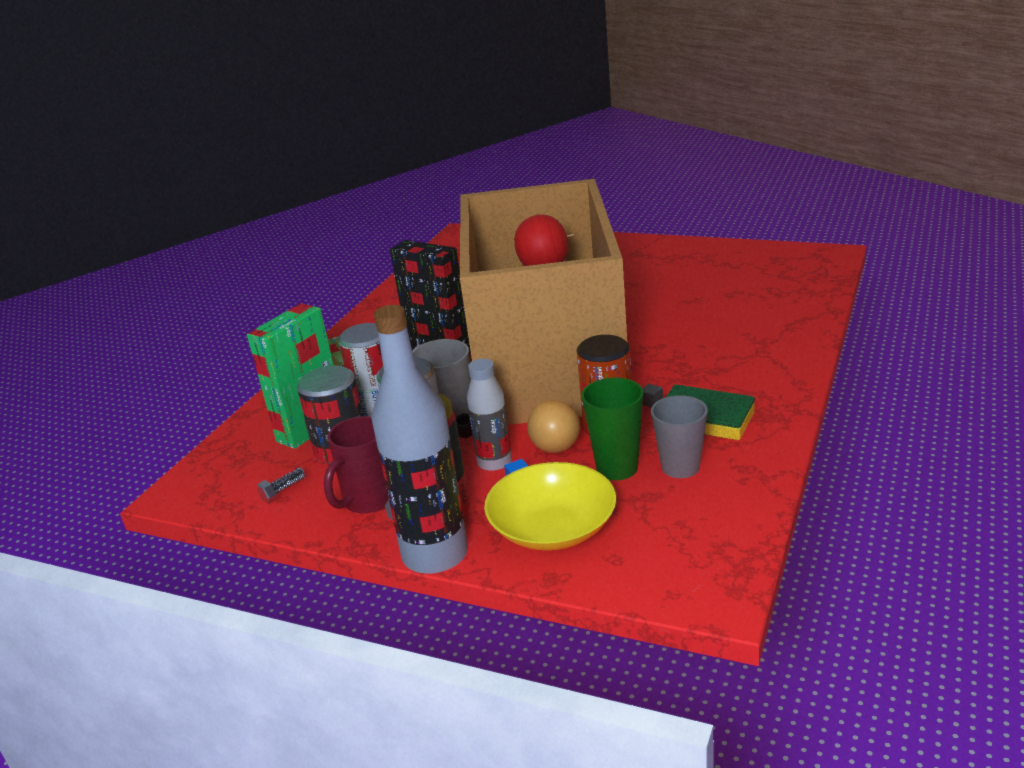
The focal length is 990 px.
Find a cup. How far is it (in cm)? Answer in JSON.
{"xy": [614, 425], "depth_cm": 114.3}
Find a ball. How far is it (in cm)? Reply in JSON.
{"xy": [553, 426], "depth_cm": 121.5}
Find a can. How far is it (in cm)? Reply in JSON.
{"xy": [327, 404], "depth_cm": 123.8}
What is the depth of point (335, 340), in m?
1.476
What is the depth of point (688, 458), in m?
1.165
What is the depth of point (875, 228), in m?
3.453
